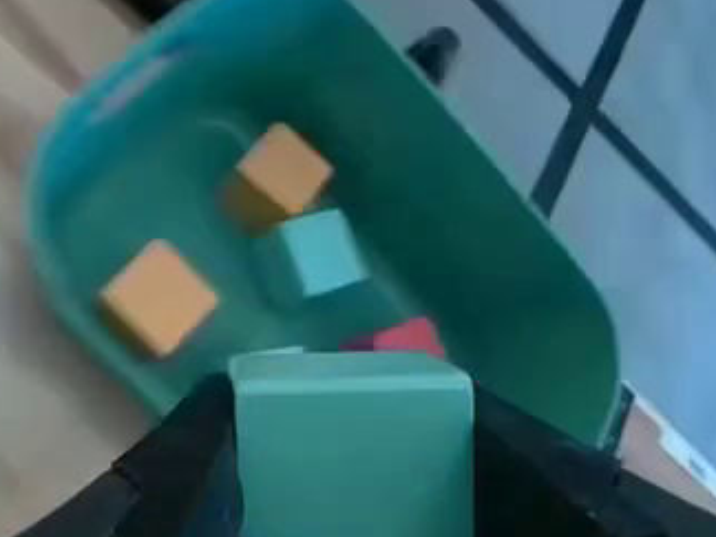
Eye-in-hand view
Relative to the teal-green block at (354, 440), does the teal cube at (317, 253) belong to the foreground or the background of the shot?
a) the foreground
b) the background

b

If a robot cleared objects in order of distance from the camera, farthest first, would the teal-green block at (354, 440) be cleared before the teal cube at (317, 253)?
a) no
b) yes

a

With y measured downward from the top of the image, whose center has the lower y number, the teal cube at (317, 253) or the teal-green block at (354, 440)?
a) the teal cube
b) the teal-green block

a

